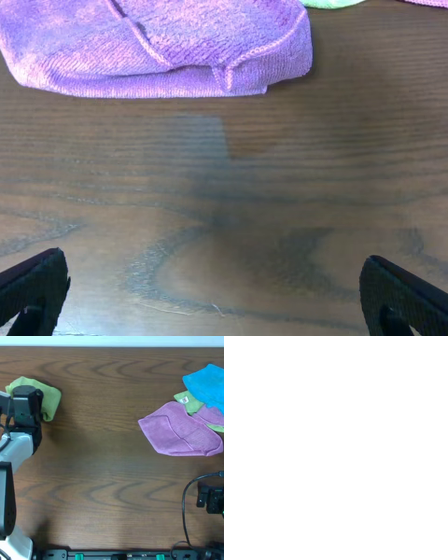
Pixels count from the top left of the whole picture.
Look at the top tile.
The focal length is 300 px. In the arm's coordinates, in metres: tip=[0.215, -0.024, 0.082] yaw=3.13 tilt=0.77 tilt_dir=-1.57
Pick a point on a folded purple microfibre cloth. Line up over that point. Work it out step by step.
Folded purple microfibre cloth: at (150, 47)
Going straight down, the gripper lands at: (214, 275)
Offset right in the picture ≈ -0.041 m
Offset up in the picture ≈ 0.136 m
Picture right, in the arm's axes = (cos(yaw), sin(yaw)) = (cos(3.13), sin(3.13)) = (-1.000, 0.012)
Picture up, in the arm's axes = (-sin(yaw), cos(yaw)) = (-0.012, -1.000)
Move = offset right · picture right + offset up · picture up = -0.041 · (-1.000, 0.012) + 0.136 · (-0.012, -1.000) = (0.039, -0.136) m
Target = tip + move = (0.215, -0.024) + (0.039, -0.136) = (0.254, -0.160) m
Distance to move = √(0.039² + (-0.136)²) = 0.141 m
Lined up before the move (within 0.02 m)? 0.141 ≥ 0.02, so no
